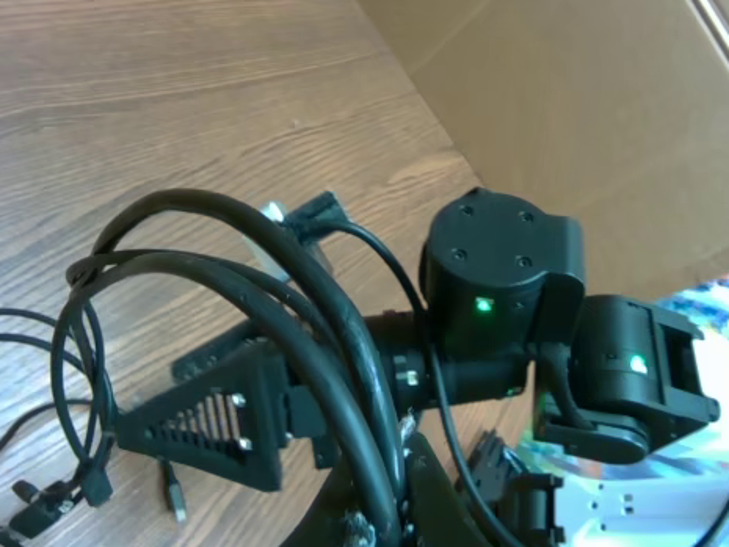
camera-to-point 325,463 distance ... 25 cm
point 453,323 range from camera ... 24 cm
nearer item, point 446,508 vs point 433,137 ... point 446,508
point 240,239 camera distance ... 58 cm
